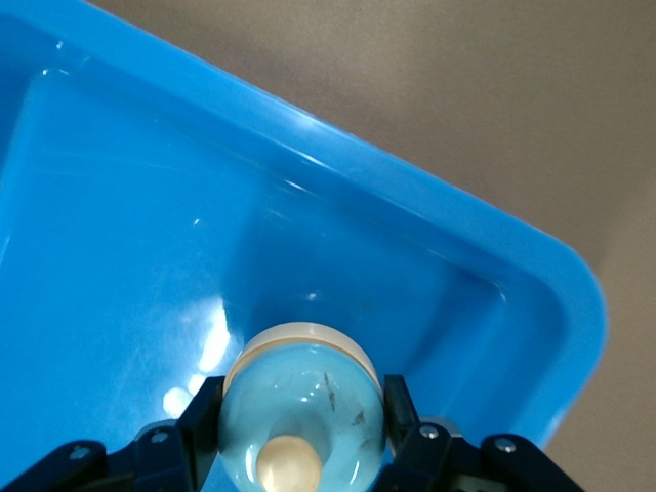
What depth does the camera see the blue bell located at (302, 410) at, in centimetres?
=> 12 cm
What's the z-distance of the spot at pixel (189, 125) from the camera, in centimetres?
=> 16 cm
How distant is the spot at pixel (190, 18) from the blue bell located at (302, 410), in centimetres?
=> 15 cm
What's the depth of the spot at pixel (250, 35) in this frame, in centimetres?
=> 16 cm
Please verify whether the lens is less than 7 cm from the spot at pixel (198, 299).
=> No
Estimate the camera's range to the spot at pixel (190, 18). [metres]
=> 0.16 m
